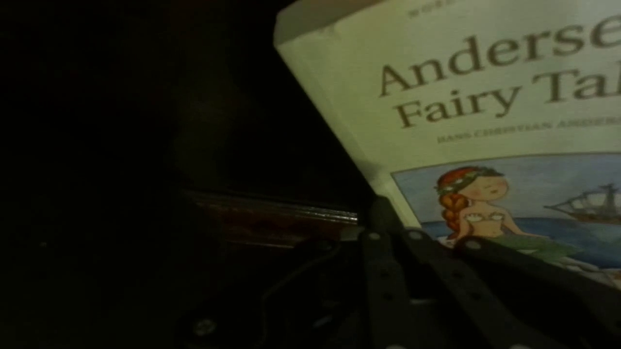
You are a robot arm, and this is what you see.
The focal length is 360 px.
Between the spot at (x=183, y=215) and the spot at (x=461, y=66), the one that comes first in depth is the spot at (x=461, y=66).
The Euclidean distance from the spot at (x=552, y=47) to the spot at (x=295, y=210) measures 17 centimeters.
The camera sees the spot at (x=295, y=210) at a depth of 23 centimeters.
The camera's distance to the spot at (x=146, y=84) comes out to 16 centimeters.
